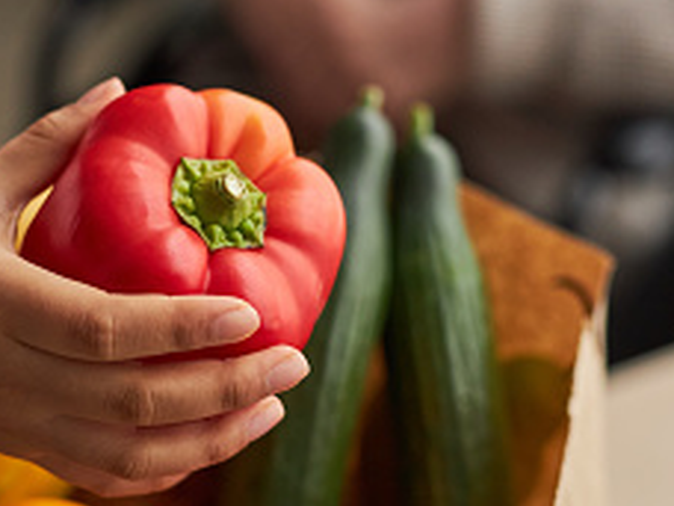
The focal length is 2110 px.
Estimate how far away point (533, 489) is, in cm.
83.3
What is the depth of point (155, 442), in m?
0.671
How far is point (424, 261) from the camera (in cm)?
80.2
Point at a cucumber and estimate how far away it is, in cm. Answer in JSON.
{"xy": [444, 392], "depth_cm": 79.5}
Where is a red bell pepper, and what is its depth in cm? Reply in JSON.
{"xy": [196, 208], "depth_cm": 68.7}
